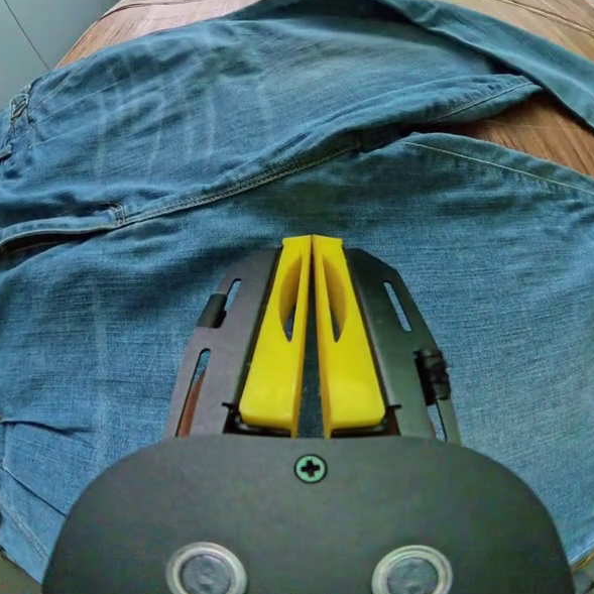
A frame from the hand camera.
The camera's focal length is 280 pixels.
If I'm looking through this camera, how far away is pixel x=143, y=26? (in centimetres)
The camera is 24.4 centimetres from pixel x=143, y=26.
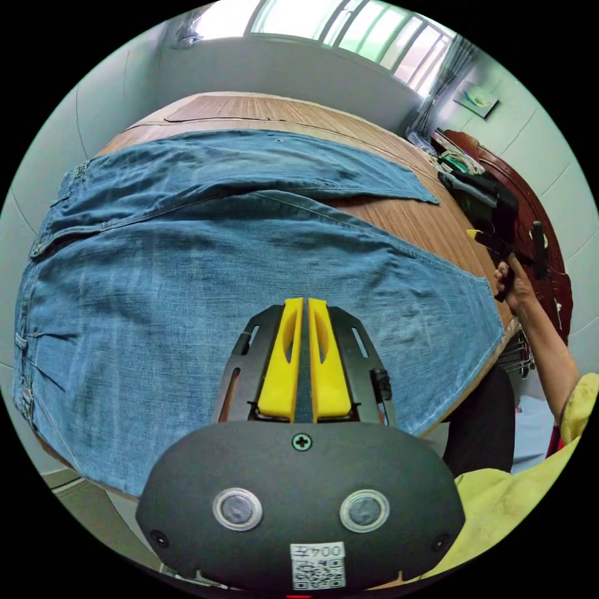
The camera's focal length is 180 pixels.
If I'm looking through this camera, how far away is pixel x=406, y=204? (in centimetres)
The camera is 33.0 centimetres from pixel x=406, y=204.
